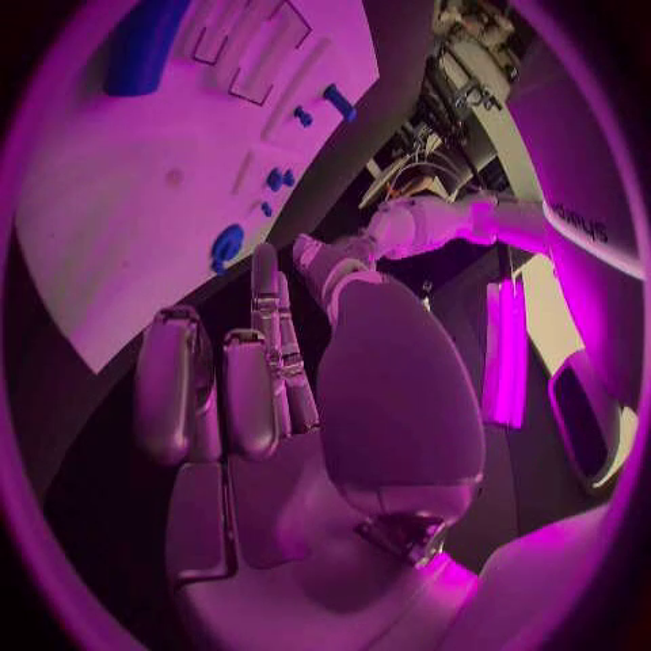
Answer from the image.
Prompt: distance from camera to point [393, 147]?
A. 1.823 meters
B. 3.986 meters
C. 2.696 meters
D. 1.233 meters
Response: D. 1.233 meters

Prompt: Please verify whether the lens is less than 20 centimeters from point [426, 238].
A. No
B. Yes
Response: A. No

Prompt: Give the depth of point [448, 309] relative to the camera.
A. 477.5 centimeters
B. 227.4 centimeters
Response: B. 227.4 centimeters

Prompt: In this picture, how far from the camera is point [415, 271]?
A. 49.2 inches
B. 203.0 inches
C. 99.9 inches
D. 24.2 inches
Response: C. 99.9 inches

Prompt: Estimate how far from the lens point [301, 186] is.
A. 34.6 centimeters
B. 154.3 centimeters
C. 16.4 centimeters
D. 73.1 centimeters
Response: A. 34.6 centimeters

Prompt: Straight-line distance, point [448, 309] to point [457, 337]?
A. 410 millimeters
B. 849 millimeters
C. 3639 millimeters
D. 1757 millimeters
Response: A. 410 millimeters

